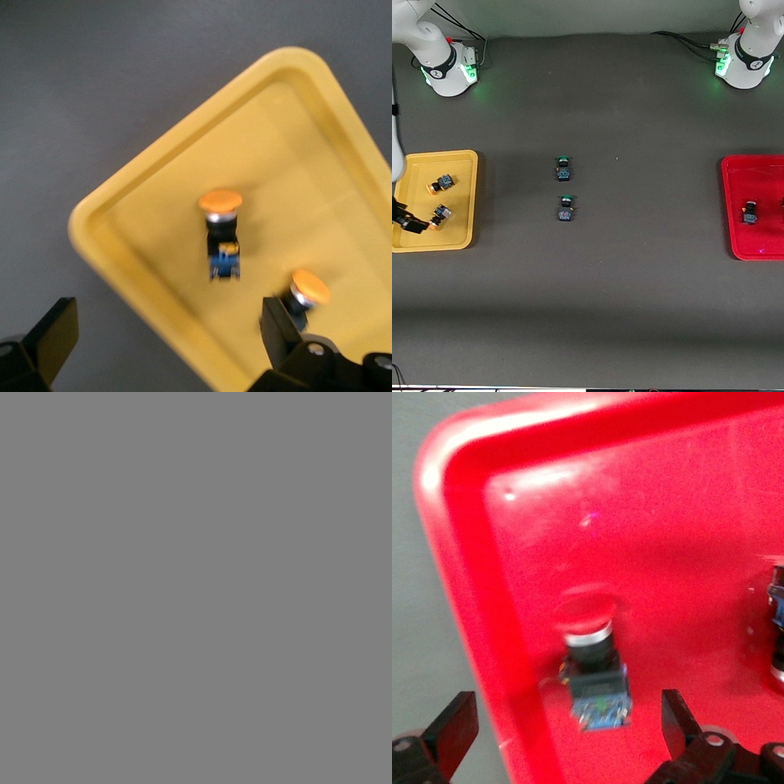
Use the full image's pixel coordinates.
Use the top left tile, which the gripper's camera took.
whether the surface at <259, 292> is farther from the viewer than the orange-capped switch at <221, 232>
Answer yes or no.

Yes.

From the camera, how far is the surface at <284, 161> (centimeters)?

29.6 cm or so.

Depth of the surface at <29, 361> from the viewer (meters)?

0.105 m.

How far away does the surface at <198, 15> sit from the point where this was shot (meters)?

Looks like 0.261 m.

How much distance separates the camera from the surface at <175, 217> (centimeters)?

The camera is 31.6 cm from the surface at <175, 217>.

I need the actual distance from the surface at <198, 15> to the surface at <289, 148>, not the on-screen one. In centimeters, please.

About 13.9 cm apart.

